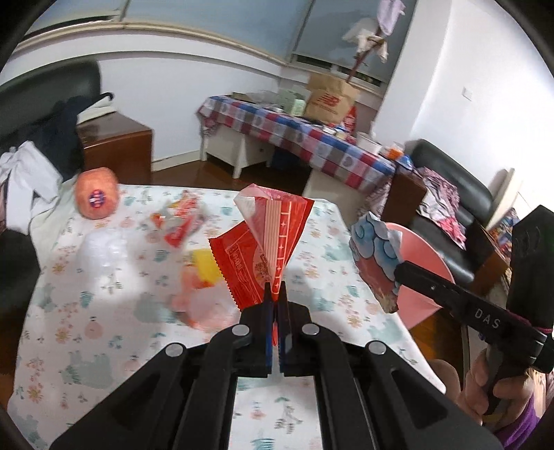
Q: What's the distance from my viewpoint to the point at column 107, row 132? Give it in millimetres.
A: Looks like 337 mm.
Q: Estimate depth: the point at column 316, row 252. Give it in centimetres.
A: I'd say 33.7 cm.
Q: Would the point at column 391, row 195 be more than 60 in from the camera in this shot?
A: No
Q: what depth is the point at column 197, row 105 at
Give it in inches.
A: About 47.2 in from the camera.
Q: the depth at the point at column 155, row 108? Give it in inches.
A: 37.5 in or so.
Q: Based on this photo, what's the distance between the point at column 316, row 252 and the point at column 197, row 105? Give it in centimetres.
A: 139.9 cm
